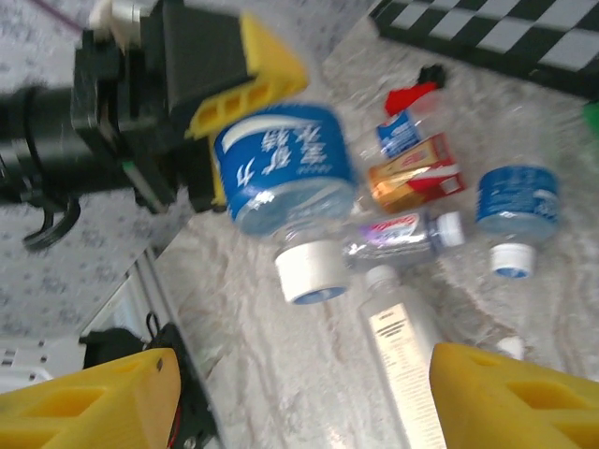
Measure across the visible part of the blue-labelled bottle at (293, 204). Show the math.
True size: about 5.7 cm
Opposite edges: (233, 219), (355, 189)
Size in the image = sqrt((355 - 233)^2 + (219 - 189)^2) = 126 px
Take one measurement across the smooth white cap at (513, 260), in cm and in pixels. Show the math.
True size: about 2.9 cm
Opposite edges: (513, 243), (513, 277)
Size in the image = 277 - 243 = 34 px
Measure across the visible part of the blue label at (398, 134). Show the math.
True size: about 4.2 cm
Opposite edges: (381, 144), (414, 125)
Size in the image = sqrt((414 - 381)^2 + (144 - 125)^2) = 38 px
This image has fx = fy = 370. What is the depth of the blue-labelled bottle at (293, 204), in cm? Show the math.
Depth = focal length * true size / size in the image = 370 * 5.7 / 126 = 16.7 cm
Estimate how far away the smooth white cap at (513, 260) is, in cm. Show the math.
Depth = focal length * true size / size in the image = 370 * 2.9 / 34 = 31.6 cm
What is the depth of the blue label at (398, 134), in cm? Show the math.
Depth = focal length * true size / size in the image = 370 * 4.2 / 38 = 40.9 cm
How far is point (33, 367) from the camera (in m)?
0.362
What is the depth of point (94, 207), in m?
0.641
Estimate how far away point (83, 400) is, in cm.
7.1
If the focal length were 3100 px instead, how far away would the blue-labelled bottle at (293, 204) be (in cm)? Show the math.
Depth = focal length * true size / size in the image = 3100 * 5.7 / 126 = 140.2 cm
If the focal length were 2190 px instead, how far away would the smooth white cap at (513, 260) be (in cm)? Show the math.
Depth = focal length * true size / size in the image = 2190 * 2.9 / 34 = 186.8 cm
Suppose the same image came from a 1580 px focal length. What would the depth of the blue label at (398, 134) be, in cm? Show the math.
Depth = focal length * true size / size in the image = 1580 * 4.2 / 38 = 174.6 cm
